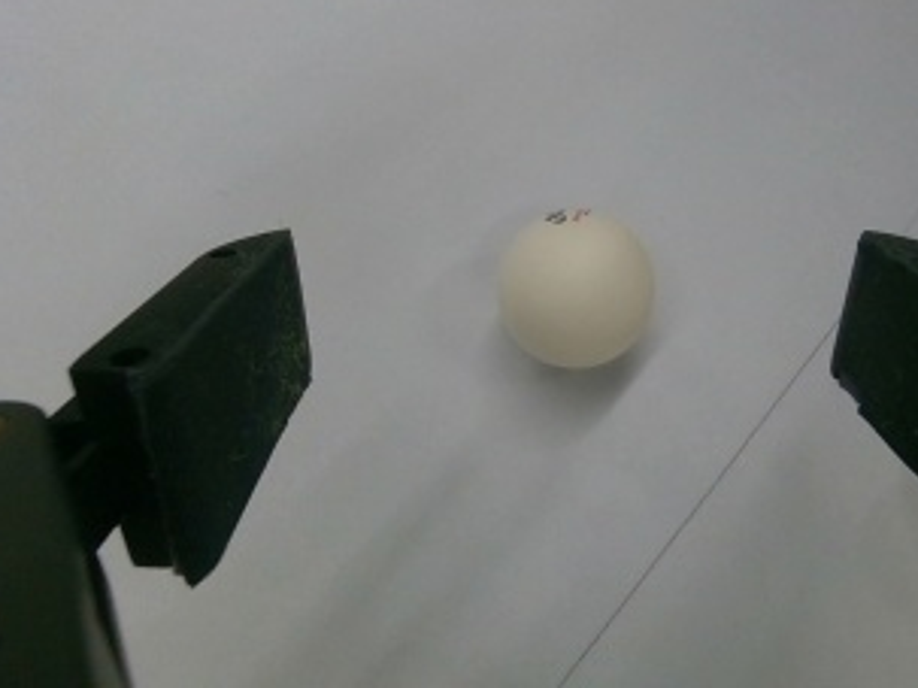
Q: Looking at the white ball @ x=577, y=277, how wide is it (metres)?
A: It measures about 0.036 metres.
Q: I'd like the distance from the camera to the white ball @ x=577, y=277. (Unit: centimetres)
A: It's about 15.0 centimetres away.
